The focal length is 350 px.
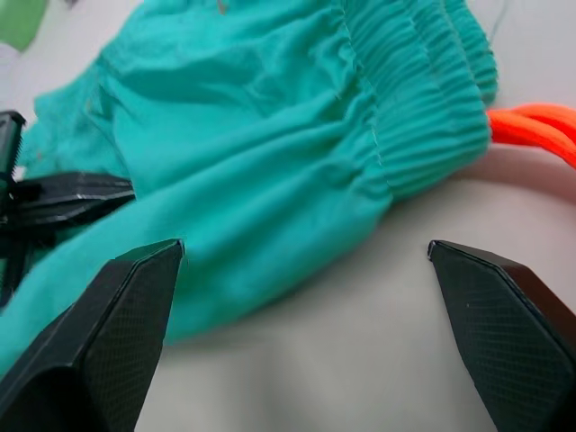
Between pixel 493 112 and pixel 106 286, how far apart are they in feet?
0.335

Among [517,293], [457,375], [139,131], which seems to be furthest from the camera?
[139,131]

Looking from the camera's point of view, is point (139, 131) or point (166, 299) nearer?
point (166, 299)

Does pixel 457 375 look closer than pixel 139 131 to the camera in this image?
Yes

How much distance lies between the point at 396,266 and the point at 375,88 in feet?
0.179

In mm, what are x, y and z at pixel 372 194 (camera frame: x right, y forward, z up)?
(24, 100, 5)

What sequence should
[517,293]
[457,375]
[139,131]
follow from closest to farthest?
[517,293] → [457,375] → [139,131]

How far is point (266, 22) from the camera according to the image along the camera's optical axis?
0.136m

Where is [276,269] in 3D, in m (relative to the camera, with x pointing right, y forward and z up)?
(-0.003, 0.105, -0.017)

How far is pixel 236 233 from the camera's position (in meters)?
0.106

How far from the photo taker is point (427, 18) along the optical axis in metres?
0.099

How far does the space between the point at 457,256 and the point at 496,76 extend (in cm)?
5.5

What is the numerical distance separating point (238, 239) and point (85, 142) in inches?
6.06

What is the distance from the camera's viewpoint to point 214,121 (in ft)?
0.489

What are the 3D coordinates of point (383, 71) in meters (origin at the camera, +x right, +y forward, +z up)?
(0.029, 0.106, 0.043)

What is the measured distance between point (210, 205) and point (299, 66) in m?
0.059

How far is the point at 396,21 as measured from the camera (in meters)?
0.104

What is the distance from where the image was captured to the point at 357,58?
0.111 metres

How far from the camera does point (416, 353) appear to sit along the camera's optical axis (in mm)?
95

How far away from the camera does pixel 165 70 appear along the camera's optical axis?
157 mm

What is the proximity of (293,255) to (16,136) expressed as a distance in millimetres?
187

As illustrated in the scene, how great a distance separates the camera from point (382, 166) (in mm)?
99

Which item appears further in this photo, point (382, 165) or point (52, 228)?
point (52, 228)
